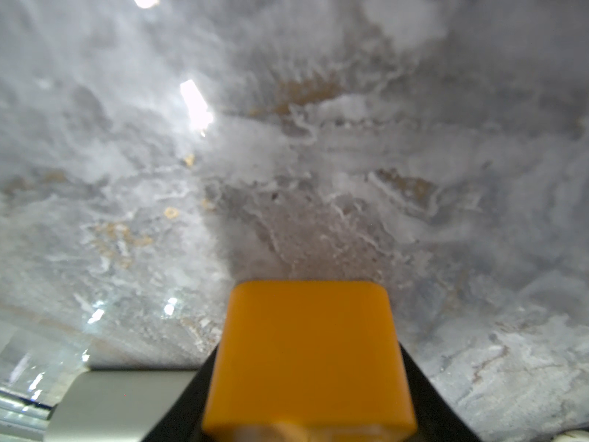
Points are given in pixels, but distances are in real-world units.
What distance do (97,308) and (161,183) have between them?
0.190 feet

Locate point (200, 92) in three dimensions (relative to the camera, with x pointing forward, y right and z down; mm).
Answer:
(39, -15, -19)

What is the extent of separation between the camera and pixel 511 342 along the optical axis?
8.5 cm

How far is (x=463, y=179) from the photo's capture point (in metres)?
0.046

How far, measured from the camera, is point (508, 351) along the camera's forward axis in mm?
90

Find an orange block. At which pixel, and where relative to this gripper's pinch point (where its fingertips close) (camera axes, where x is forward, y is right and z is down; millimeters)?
[306, 359], offset (-38, -3, -16)

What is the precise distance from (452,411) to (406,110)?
0.232ft

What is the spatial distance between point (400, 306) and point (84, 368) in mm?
140

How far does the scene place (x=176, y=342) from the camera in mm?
95

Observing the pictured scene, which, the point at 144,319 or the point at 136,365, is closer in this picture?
the point at 144,319

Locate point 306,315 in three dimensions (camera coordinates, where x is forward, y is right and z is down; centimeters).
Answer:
(6.3, 0.3, 2.2)

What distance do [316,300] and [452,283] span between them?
0.037 meters

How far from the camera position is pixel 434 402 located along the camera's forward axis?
6.6 centimetres

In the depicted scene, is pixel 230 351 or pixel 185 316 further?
pixel 185 316

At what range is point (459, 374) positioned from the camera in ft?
0.350

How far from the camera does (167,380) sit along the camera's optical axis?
4.51 inches

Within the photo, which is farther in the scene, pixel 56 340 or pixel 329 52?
pixel 56 340

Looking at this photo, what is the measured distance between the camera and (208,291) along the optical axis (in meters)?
0.073
